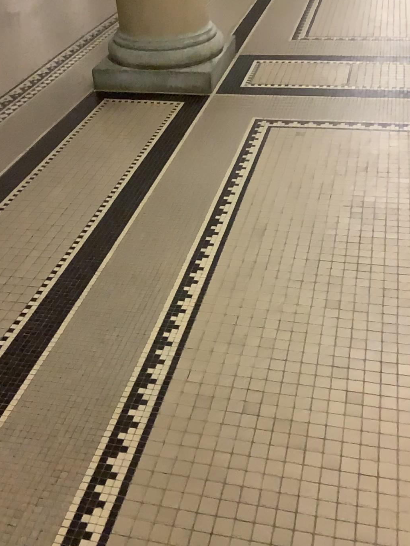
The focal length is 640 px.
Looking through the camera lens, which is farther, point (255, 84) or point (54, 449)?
point (255, 84)

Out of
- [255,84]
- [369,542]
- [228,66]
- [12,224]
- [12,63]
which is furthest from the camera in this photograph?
[12,63]

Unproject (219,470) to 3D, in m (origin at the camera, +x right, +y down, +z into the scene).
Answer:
(0.04, 0.48, 1.56)

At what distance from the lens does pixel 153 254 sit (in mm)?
2357

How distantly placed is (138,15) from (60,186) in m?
1.33

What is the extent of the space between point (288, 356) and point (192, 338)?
0.99 ft

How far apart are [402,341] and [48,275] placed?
124 cm

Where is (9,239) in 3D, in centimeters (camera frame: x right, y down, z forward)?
(-77, -13, 252)

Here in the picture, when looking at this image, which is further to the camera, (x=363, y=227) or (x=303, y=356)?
(x=363, y=227)

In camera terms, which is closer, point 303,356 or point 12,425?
point 12,425

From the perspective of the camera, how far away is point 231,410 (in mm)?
1715

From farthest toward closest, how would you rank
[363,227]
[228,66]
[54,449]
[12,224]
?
[228,66] → [12,224] → [363,227] → [54,449]

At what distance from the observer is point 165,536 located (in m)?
1.42

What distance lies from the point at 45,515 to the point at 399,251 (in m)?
1.48

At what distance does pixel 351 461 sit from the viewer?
155 cm

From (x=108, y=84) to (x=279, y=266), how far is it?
2.06 meters

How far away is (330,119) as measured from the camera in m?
3.29

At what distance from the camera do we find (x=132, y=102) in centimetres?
372

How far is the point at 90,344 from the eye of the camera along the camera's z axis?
6.45ft

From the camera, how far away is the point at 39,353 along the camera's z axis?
1944 mm

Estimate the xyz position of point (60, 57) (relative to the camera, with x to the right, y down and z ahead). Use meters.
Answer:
(-1.05, -1.57, 4.64)

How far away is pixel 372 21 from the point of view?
4727 millimetres

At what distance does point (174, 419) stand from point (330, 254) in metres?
0.92
